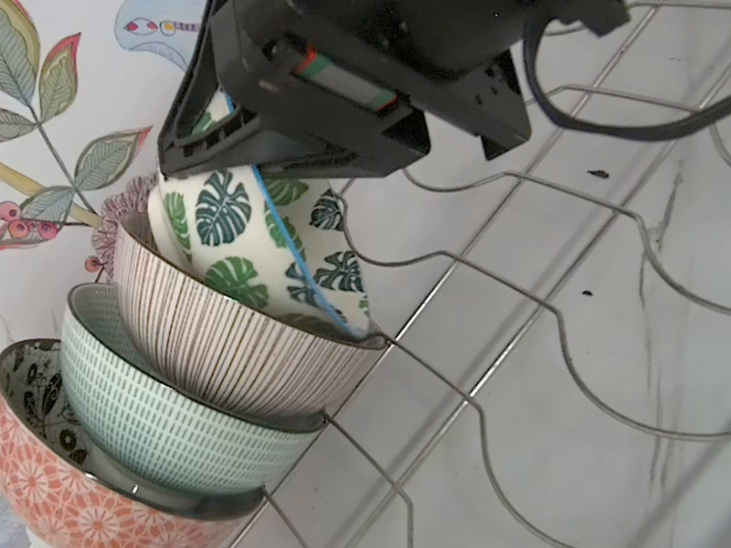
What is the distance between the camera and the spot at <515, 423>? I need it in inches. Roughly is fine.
Around 9 in.
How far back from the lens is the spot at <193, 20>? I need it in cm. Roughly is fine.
Roughly 42 cm from the viewpoint.
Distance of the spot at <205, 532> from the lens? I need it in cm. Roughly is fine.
Around 22 cm.
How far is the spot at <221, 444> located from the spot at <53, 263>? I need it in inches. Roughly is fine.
Close to 10 in.
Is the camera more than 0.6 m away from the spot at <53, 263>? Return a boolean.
false
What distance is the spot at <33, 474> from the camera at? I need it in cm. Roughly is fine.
Close to 20 cm.
